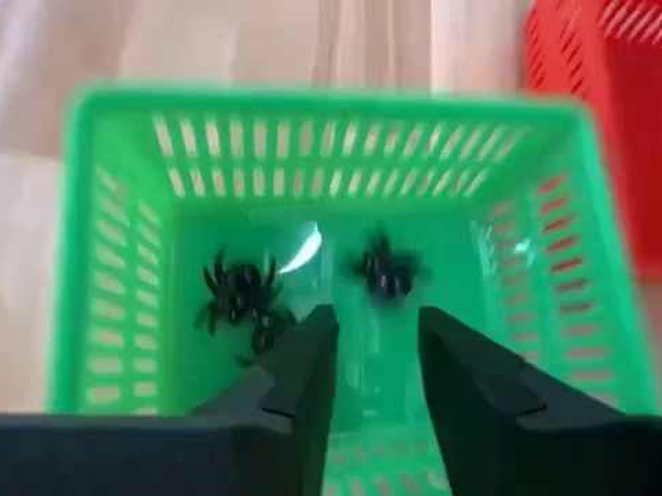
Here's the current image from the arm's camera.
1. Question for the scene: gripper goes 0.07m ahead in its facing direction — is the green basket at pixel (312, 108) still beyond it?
no
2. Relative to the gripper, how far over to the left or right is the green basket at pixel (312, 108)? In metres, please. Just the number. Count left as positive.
0.019
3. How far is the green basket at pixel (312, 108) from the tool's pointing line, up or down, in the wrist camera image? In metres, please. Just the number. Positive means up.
0.050
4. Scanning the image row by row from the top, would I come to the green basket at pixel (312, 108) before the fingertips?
yes
